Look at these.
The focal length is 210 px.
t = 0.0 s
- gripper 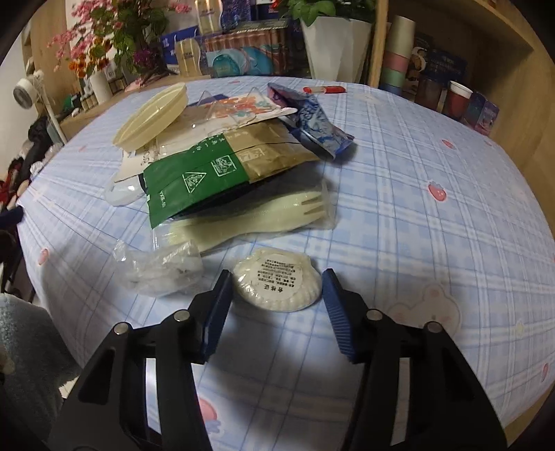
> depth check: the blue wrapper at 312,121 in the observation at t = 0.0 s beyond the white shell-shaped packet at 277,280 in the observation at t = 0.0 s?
yes
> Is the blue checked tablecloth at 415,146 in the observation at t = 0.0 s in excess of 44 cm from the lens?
no
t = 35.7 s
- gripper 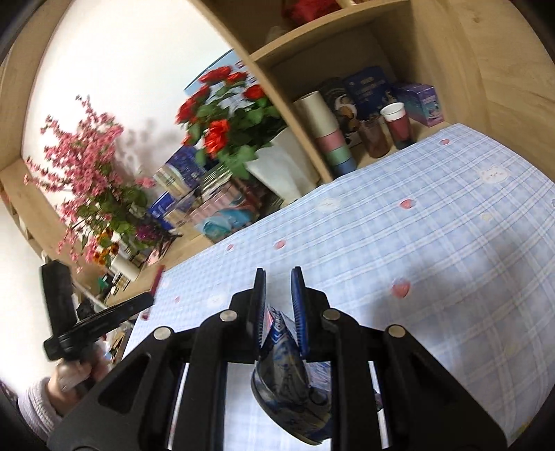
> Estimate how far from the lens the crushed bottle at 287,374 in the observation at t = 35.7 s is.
Maybe 7.7 cm.
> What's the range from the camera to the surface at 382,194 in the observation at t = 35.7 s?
Close to 38.0 cm.
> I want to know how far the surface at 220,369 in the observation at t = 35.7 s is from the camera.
The camera is 5.2 cm from the surface at 220,369 in the observation at t = 35.7 s.
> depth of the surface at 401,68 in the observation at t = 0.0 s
Looks like 33.8 cm.
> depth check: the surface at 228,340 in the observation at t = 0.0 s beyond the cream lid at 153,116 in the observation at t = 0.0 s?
no
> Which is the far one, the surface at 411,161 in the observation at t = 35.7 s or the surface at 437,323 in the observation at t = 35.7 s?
The surface at 411,161 in the observation at t = 35.7 s is more distant.
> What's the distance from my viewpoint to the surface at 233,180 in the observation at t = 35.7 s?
The surface at 233,180 in the observation at t = 35.7 s sits about 61.3 cm away.
